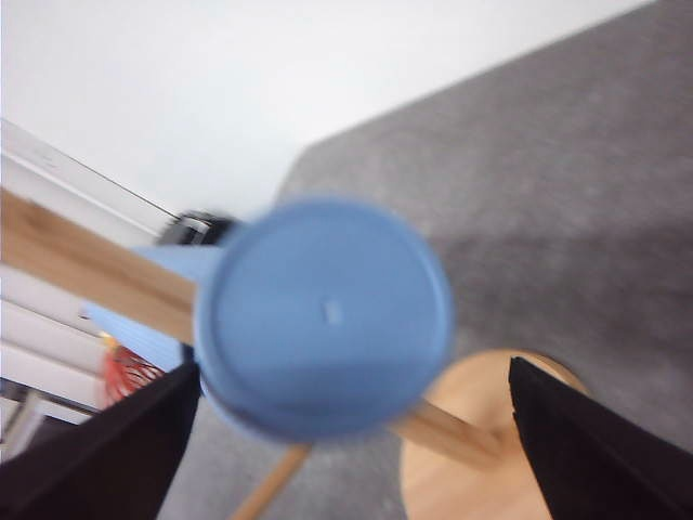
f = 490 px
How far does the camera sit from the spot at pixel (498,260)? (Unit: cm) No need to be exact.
The depth of the spot at pixel (498,260) is 42 cm.
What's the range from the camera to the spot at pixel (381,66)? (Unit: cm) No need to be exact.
The spot at pixel (381,66) sits 67 cm from the camera.
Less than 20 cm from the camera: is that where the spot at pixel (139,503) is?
yes
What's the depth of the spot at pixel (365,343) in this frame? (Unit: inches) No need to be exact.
Measured from the camera, the spot at pixel (365,343) is 5 in away.
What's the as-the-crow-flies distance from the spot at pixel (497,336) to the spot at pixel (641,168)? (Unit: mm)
The straight-line distance between the spot at pixel (497,336) and the spot at pixel (641,168) is 159 mm.
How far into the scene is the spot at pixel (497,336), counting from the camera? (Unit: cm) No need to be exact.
From the viewpoint of this photo, the spot at pixel (497,336) is 38 cm away.
